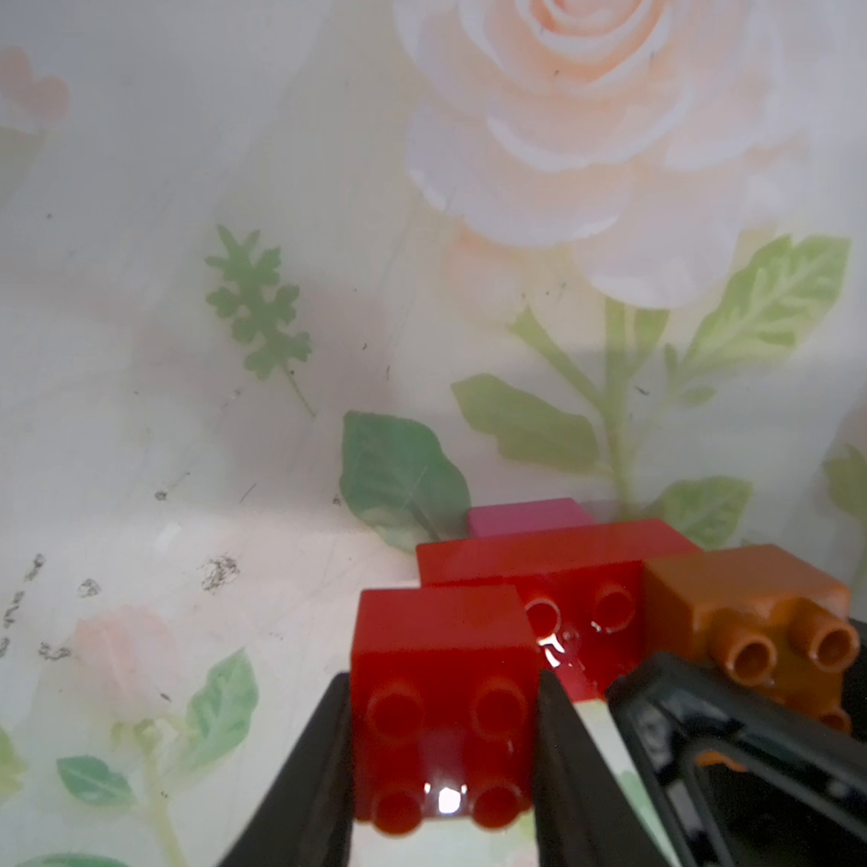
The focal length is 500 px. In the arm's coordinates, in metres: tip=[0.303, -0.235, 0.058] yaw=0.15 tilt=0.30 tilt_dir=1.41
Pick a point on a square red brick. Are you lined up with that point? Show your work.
Square red brick: pixel (440, 682)
Spot straight below the gripper: (448, 702)
Offset right in the picture ≈ -0.002 m
Offset up in the picture ≈ 0.014 m
Picture right, in the arm's axes = (cos(yaw), sin(yaw)) = (cos(0.15), sin(0.15)) = (0.989, 0.149)
Picture up, in the arm's axes = (-sin(yaw), cos(yaw)) = (-0.149, 0.989)
Move = offset right × picture right + offset up × picture up = -0.002 × (0.989, 0.149) + 0.014 × (-0.149, 0.989) = (-0.004, 0.014) m
Goal = tip + move = (0.303, -0.235) + (-0.004, 0.014) = (0.299, -0.221) m
Length of the move = √((-0.004)² + 0.014²) = 0.015 m
Lined up (within 0.02 m)? 0.015 < 0.02, so yes
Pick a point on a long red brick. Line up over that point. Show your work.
Long red brick: pixel (554, 565)
Spot straight below the gripper: (448, 702)
Offset right in the picture ≈ 0.026 m
Offset up in the picture ≈ 0.017 m
Picture right, in the arm's axes = (cos(yaw), sin(yaw)) = (cos(0.15), sin(0.15)) = (0.989, 0.149)
Picture up, in the arm's axes = (-sin(yaw), cos(yaw)) = (-0.149, 0.989)
Move = offset right × picture right + offset up × picture up = 0.026 × (0.989, 0.149) + 0.017 × (-0.149, 0.989) = (0.023, 0.021) m
Goal = tip + move = (0.303, -0.235) + (0.023, 0.021) = (0.326, -0.214) m
Length of the move = √(0.023² + 0.021²) = 0.031 m
Lined up before the move (within 0.02 m)? 0.031 ≥ 0.02, so no
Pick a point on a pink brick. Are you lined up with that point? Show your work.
Pink brick: pixel (528, 516)
Spot straight below the gripper: (448, 702)
Offset right in the picture ≈ 0.027 m
Offset up in the picture ≈ 0.017 m
Picture right, in the arm's axes = (cos(yaw), sin(yaw)) = (cos(0.15), sin(0.15)) = (0.989, 0.149)
Picture up, in the arm's axes = (-sin(yaw), cos(yaw)) = (-0.149, 0.989)
Move = offset right × picture right + offset up × picture up = 0.027 × (0.989, 0.149) + 0.017 × (-0.149, 0.989) = (0.024, 0.021) m
Goal = tip + move = (0.303, -0.235) + (0.024, 0.021) = (0.327, -0.214) m
Length of the move = √(0.024² + 0.021²) = 0.032 m
Lined up (within 0.02 m)? 0.032 ≥ 0.02, so no
